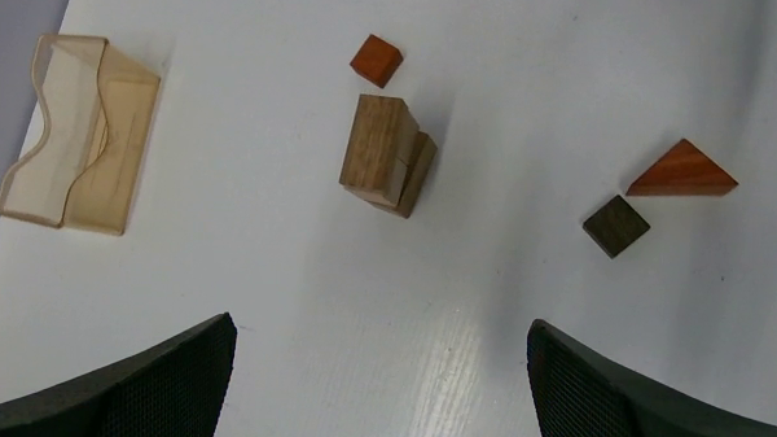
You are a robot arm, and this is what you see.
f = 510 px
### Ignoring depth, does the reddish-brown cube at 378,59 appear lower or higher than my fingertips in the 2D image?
higher

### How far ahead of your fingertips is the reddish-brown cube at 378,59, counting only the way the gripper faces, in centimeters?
28.9

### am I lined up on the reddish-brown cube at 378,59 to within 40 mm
no

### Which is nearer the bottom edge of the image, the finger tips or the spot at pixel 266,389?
the spot at pixel 266,389

